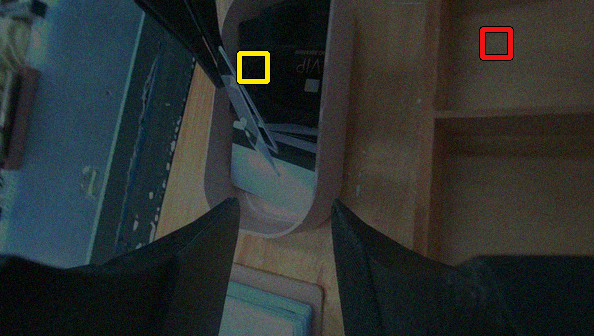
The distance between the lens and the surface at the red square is 170 millimeters.
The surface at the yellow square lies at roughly 233 millimeters from the camera.
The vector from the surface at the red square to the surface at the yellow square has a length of 160 millimeters.
